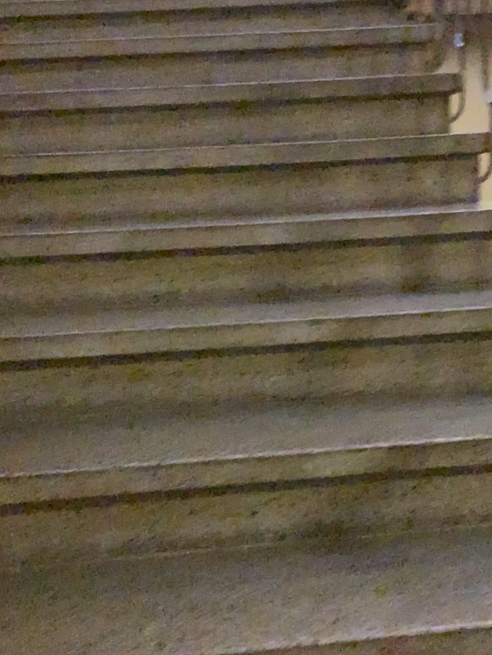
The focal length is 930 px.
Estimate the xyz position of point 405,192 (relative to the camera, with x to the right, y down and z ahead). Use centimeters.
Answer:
(40, -33, 231)

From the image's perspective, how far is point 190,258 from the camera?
2108 mm

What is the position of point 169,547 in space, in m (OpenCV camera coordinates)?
(-0.12, 0.35, 1.49)

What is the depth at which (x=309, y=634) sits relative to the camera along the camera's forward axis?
122 cm

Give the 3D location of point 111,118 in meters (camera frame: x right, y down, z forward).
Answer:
(-0.35, -0.56, 2.53)

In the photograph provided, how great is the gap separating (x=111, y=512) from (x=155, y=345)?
0.36 m

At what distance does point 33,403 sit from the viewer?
5.80 ft

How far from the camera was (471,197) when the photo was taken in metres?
2.25

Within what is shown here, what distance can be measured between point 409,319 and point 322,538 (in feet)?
1.63

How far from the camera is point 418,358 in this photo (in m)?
1.79

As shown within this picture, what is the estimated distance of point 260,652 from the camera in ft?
3.98

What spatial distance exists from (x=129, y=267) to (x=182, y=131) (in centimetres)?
60

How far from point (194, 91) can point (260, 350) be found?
1.07 m

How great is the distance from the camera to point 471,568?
1377 millimetres

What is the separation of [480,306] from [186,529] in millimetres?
753

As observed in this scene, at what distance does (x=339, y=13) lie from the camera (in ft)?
9.75

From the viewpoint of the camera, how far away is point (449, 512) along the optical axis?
1.53m
